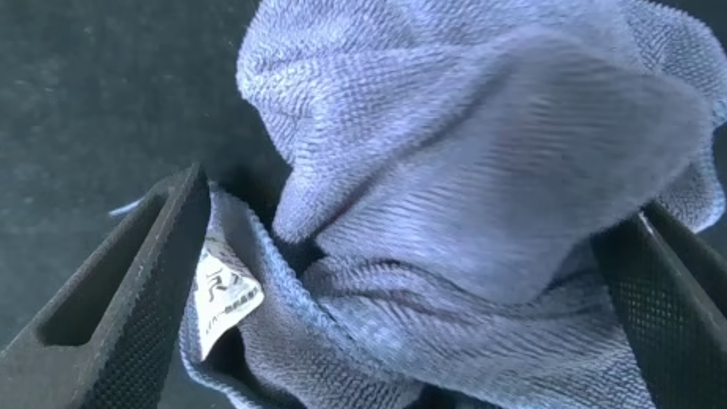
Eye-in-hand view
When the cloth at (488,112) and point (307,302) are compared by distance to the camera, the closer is the cloth at (488,112).
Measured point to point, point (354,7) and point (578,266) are 75 millimetres apart.
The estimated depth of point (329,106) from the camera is 92 millimetres.
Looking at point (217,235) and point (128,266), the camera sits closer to point (128,266).
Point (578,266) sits 117 millimetres from the camera.
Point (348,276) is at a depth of 106 millimetres.
